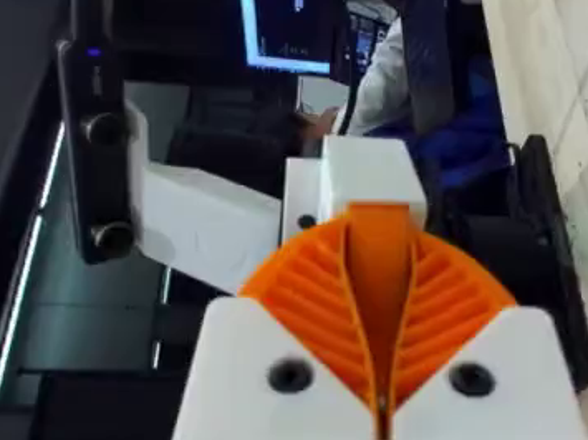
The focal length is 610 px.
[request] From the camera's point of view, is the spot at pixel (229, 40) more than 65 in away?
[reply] yes
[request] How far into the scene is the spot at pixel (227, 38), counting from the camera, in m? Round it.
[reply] 3.60 m
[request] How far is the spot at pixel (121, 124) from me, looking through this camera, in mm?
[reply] 317 mm
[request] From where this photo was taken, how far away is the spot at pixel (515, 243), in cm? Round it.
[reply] 41 cm
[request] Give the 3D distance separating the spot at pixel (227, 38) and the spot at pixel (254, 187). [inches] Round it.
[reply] 135 in
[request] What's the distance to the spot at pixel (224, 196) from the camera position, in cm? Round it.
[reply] 31 cm
